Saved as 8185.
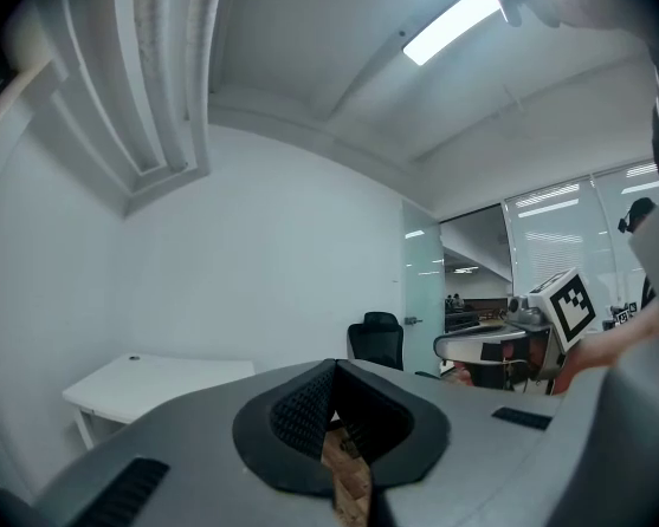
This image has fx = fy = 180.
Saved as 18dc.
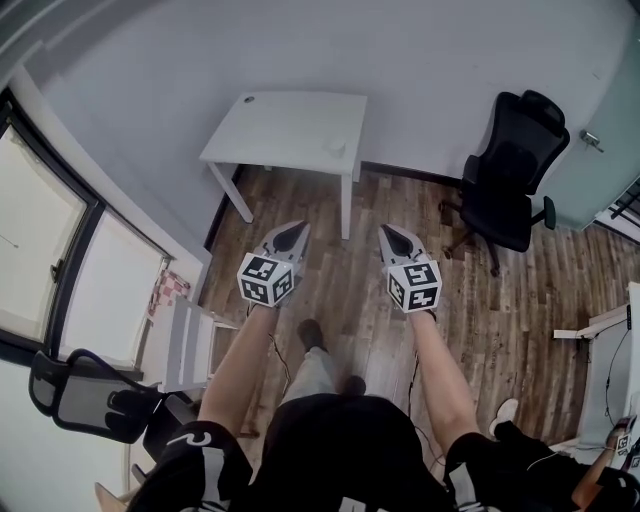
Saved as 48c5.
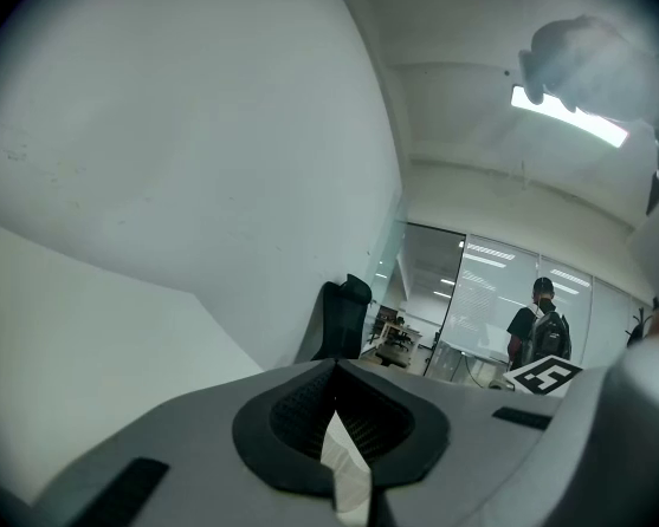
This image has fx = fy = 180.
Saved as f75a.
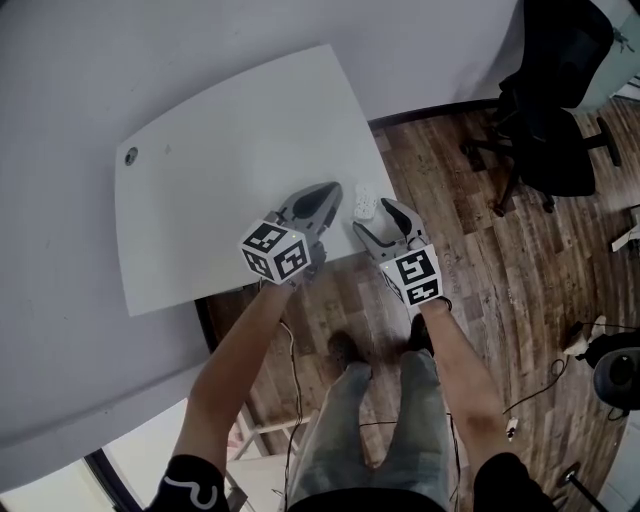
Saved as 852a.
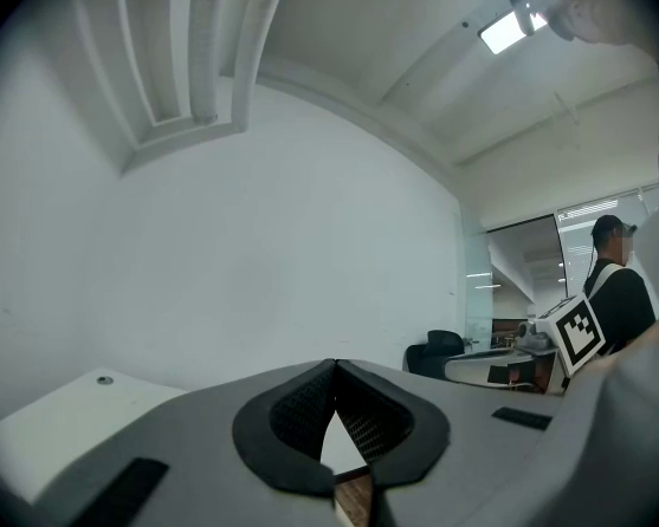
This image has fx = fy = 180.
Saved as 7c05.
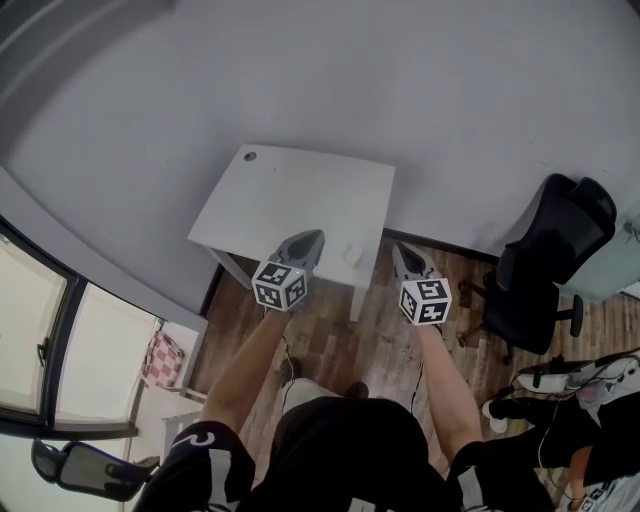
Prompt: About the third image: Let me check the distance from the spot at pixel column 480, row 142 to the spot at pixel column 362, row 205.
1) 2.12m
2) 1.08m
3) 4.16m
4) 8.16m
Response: 1

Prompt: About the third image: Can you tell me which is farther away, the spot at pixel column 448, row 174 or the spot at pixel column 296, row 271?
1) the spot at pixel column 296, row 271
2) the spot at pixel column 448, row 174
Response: 2

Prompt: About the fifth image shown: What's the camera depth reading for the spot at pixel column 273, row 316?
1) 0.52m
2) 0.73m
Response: 2

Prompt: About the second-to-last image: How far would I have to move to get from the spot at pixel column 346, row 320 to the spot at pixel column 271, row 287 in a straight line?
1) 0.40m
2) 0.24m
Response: 1

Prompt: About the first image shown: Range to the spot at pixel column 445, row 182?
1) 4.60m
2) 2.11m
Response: 2

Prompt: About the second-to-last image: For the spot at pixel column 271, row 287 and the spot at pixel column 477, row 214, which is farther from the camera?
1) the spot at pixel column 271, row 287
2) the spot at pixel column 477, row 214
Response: 2

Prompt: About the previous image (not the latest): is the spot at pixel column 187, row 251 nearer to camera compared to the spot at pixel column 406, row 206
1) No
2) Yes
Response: 2

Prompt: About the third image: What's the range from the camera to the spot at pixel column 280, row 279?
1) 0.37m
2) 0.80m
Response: 2

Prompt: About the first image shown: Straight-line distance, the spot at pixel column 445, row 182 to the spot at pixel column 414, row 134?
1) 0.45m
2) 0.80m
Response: 2

